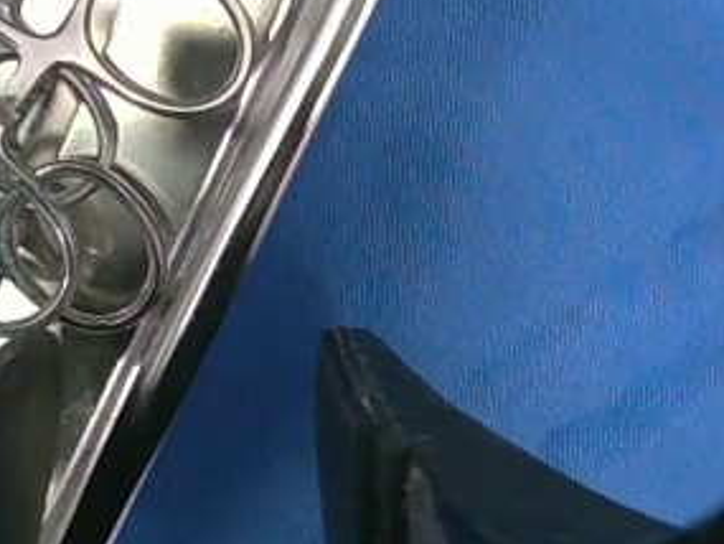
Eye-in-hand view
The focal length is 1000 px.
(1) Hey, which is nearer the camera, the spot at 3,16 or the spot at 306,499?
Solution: spot at 3,16
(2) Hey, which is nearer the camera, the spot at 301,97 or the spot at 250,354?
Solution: spot at 301,97
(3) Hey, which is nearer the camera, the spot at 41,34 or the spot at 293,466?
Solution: spot at 41,34
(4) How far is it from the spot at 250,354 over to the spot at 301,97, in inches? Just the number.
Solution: 2.0
